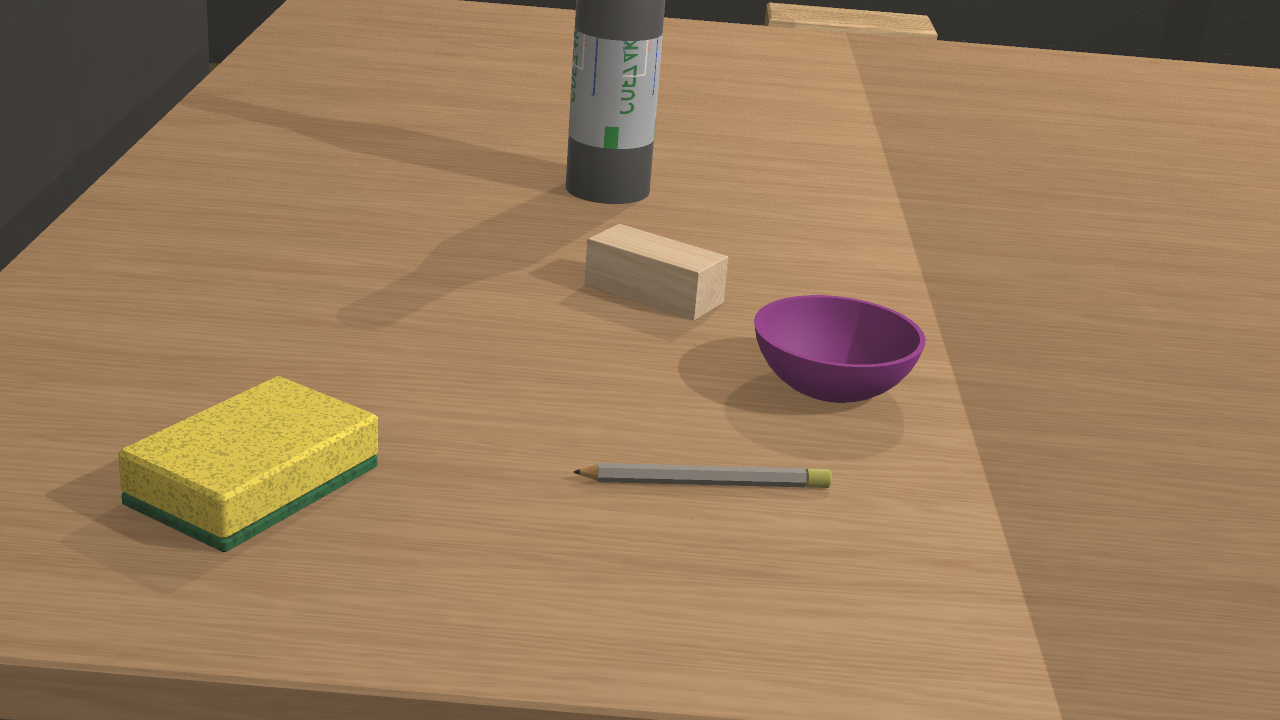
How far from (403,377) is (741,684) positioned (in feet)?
0.981

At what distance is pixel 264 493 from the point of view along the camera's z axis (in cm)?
69.8

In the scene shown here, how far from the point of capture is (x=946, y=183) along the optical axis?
121.1 cm

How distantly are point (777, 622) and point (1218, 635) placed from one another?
191 mm

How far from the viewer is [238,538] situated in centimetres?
69.2

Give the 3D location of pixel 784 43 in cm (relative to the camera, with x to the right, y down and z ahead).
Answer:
(14.0, -30.7, 156.1)

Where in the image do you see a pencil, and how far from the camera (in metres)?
[707, 475], 0.767 metres

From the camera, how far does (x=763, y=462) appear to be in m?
0.797

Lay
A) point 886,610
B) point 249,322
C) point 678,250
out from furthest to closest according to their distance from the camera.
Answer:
point 678,250 → point 249,322 → point 886,610

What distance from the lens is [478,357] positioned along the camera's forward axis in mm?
880

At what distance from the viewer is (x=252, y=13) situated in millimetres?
3830

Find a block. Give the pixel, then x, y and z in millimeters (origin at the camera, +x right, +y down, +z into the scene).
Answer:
(656, 271), at (10, -52, 949)

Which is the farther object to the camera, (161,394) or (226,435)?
(161,394)

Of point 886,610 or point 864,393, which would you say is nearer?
point 886,610

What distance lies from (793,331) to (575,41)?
303mm

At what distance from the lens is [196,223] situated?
1.026 m

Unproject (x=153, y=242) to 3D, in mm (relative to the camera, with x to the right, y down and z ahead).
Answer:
(-300, -73, 993)

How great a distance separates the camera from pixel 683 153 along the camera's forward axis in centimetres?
122.9

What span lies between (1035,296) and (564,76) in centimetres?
53.4
